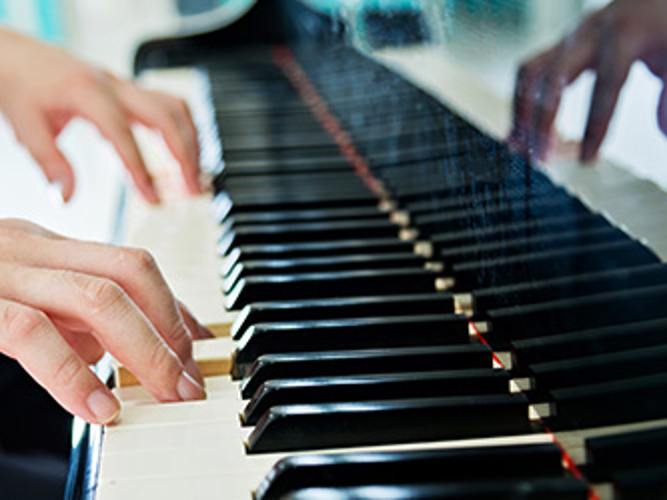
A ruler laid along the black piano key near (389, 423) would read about 9.0 cm.
